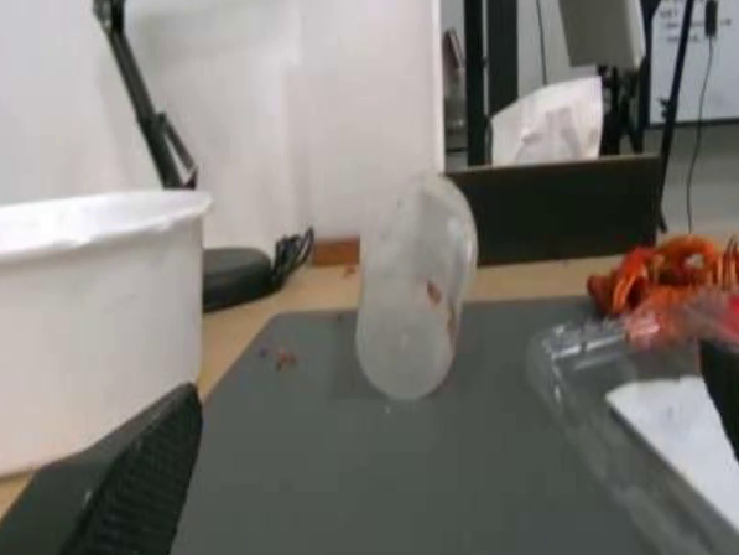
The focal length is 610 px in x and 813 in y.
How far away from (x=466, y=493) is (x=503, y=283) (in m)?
0.332

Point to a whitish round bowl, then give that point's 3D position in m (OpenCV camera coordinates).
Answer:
(1, 325), at (-0.195, 0.019, 0.325)

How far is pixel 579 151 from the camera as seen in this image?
66.8 centimetres

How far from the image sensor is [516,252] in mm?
636

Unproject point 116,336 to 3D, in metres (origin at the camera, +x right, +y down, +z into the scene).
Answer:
(-0.150, 0.027, 0.361)

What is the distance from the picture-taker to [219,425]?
35.6cm

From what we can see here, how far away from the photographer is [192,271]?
402 millimetres

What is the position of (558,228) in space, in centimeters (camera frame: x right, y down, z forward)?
(20.1, -3.9, 63.2)

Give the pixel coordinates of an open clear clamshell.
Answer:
(657,457)

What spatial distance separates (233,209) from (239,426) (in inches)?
16.29

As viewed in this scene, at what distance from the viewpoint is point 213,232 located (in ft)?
2.448

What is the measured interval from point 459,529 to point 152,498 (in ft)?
0.566

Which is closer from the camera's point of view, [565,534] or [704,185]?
[565,534]

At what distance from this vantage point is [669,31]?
90.26 inches

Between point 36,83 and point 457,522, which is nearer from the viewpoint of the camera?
point 457,522

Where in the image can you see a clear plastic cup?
(415, 286)

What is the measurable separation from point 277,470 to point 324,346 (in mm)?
164

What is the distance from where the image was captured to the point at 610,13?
1.227 meters

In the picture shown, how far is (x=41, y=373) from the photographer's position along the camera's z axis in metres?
0.346

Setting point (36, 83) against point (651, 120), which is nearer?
point (36, 83)
